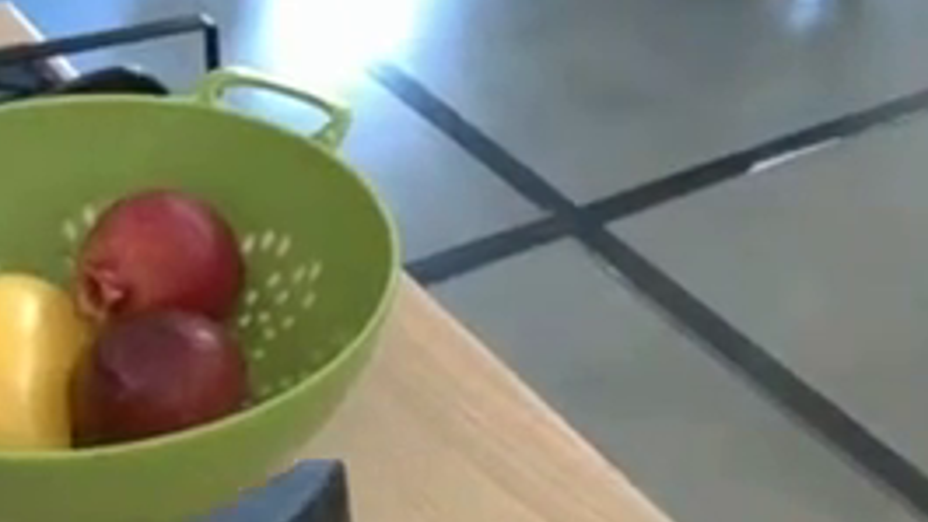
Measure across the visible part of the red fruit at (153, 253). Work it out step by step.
Actual size ≈ 4.2 cm
Edges: (82, 253), (239, 253)
Size in the image = 239 - 82 = 157 px
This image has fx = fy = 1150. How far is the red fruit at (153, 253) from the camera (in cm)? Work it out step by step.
Depth = focal length * actual size / size in the image = 1150 * 4.2 / 157 = 30.8 cm
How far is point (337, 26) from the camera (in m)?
2.788
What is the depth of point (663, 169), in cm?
249.4
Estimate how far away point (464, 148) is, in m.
2.443
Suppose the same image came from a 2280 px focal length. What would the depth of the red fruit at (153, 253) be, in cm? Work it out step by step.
Depth = focal length * actual size / size in the image = 2280 * 4.2 / 157 = 61.0 cm
